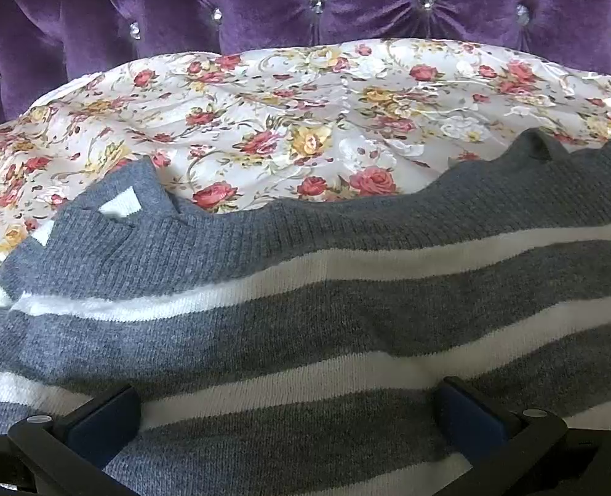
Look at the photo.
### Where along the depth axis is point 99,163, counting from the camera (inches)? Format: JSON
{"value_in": 10.8}

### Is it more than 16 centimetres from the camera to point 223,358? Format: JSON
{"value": false}

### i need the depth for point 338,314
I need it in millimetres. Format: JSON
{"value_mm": 133}

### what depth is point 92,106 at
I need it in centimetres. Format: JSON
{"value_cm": 36.9}

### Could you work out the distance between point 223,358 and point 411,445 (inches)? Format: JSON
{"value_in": 2.3}

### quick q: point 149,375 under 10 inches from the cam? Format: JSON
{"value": true}

